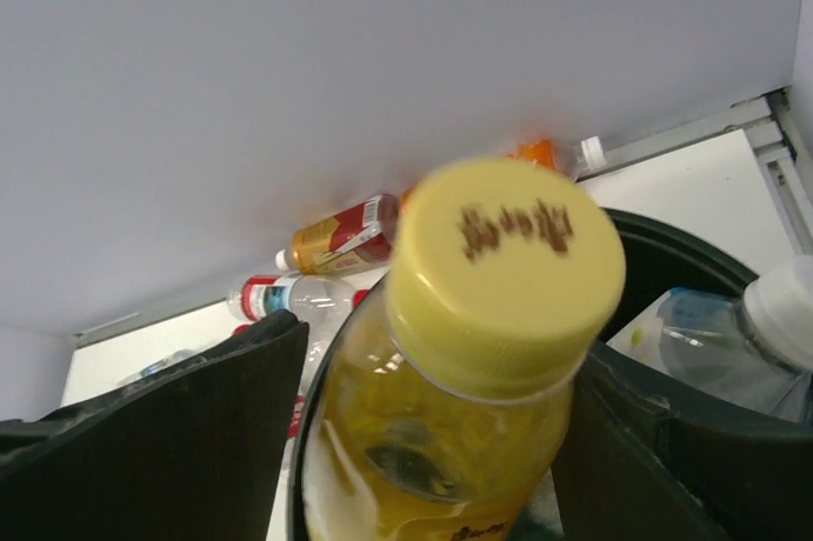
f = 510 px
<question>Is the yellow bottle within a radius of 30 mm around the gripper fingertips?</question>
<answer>No.</answer>
